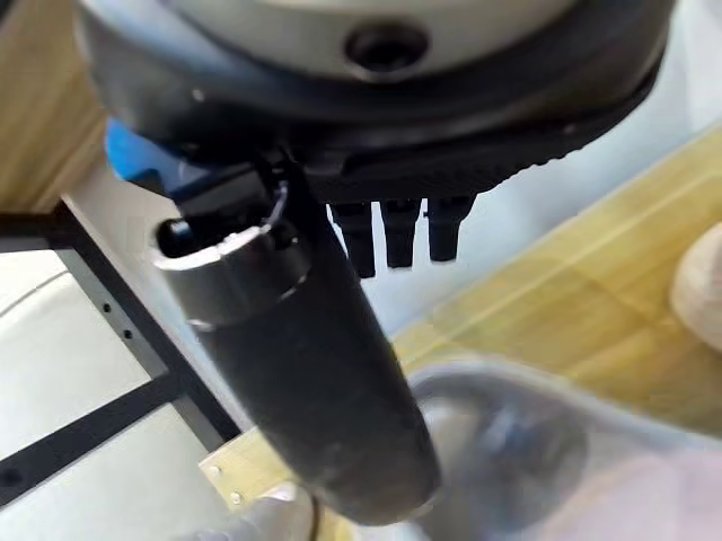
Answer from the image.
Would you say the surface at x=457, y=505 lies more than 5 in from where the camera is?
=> Yep
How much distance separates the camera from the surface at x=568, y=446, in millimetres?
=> 172 mm
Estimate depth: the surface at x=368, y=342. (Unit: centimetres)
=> 7.1 cm
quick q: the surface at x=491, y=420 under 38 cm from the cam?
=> Yep
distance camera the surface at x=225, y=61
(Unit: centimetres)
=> 4.4 cm
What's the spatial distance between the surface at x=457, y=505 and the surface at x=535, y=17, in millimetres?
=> 205 mm
